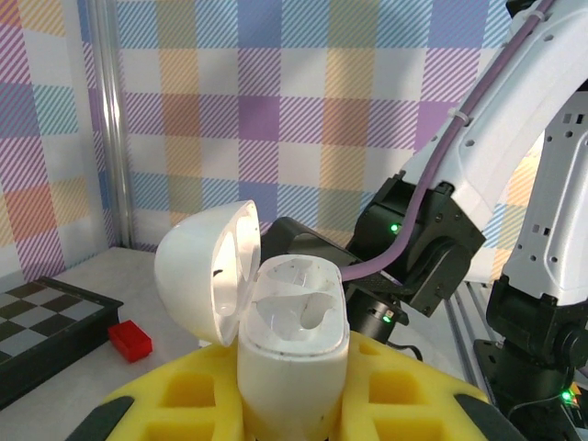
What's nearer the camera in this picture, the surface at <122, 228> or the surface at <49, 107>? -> surface at <49, 107>
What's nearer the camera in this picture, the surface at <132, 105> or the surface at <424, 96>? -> surface at <424, 96>
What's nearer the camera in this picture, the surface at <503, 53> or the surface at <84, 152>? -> surface at <503, 53>
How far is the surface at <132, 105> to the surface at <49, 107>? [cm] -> 17.0
